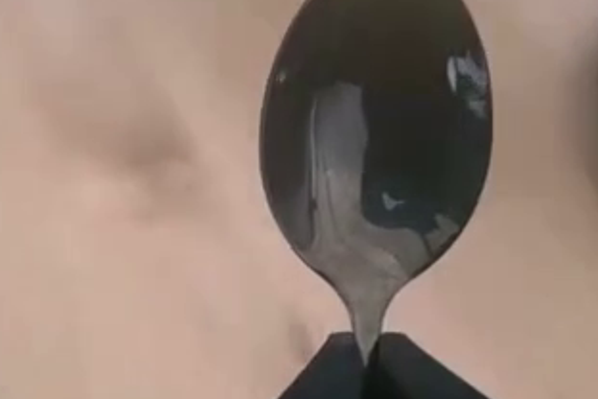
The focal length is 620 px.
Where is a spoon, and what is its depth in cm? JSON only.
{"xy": [378, 89], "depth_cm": 10.6}
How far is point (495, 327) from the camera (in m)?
0.210
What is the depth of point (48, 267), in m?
0.213
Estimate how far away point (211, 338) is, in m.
0.207
